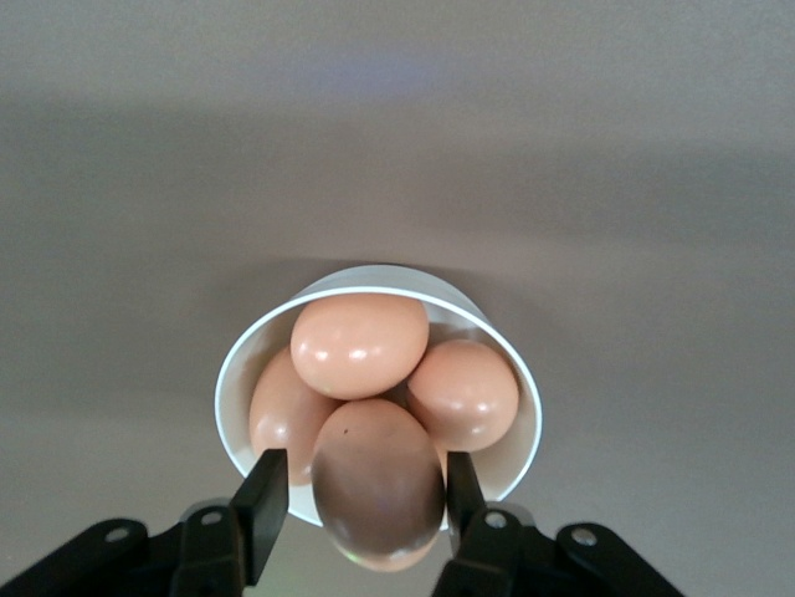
What's the camera depth reading for the egg at (378, 478) (millimeters)? Digits only.
=> 140
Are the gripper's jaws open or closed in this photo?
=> Open, around an egg
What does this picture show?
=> A black two-fingered gripper is positioned around a brown egg, with more brown eggs in a white bowl on a plain grey surface.
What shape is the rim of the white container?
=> The rim of the white container is round.
Edge to edge, how wide is the egg at (378, 478) (millimeters)? Digits only.
=> 40
